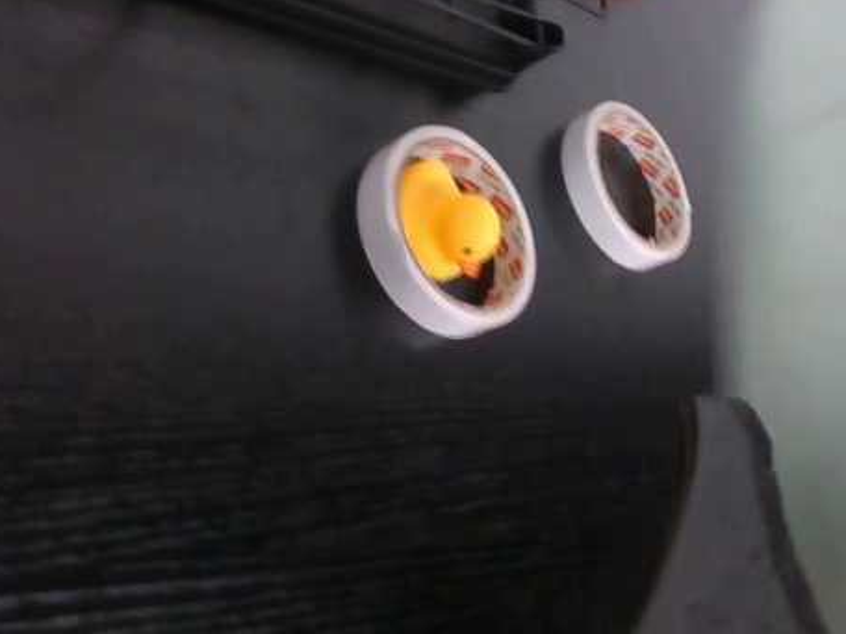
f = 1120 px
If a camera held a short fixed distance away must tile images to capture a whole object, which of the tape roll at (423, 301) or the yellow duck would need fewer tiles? the yellow duck
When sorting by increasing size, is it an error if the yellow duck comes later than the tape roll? yes
